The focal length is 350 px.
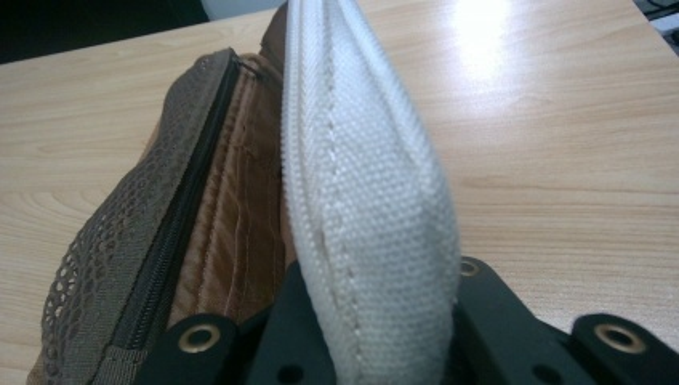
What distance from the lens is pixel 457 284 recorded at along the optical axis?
2.69 inches

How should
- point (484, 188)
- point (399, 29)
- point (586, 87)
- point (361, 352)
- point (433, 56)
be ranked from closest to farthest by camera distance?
point (361, 352), point (484, 188), point (586, 87), point (433, 56), point (399, 29)

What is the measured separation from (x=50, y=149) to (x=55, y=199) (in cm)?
8.3

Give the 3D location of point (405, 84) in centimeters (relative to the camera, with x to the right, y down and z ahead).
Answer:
(4.6, -7.3, 23.6)

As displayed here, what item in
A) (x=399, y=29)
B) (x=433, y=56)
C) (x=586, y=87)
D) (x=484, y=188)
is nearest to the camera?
(x=484, y=188)

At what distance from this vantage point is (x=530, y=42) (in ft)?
0.757

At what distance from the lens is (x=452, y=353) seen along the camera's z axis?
0.208 feet

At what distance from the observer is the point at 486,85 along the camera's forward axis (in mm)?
214

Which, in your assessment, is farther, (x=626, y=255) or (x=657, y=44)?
(x=657, y=44)

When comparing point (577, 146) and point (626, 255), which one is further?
point (577, 146)

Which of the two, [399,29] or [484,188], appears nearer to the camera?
[484,188]

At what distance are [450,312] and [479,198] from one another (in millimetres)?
111

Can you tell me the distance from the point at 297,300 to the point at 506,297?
4.0 cm

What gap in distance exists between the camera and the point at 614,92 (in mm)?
185

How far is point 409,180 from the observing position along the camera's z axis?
0.209 feet

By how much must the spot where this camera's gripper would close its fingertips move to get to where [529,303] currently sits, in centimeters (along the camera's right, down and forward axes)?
(6.2, 3.5, 1.7)

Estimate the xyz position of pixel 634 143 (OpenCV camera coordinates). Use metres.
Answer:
(0.139, -0.023, 0.162)

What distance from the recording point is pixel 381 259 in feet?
0.197

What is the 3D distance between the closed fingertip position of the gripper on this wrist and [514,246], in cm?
7.4

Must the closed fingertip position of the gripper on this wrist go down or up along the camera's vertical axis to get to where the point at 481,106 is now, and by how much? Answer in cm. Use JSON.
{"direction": "up", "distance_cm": 5.7}

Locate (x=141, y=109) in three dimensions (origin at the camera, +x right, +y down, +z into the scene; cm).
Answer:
(-17.8, -7.4, 31.3)

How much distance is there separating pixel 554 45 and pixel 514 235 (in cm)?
14.9

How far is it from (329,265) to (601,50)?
239 mm

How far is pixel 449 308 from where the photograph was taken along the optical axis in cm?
6.4

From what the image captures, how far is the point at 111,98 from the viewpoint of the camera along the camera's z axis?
0.349 m

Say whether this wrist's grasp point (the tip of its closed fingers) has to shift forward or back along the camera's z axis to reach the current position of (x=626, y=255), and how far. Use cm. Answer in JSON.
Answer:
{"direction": "forward", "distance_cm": 1.9}

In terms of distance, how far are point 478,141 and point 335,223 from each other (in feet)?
0.493
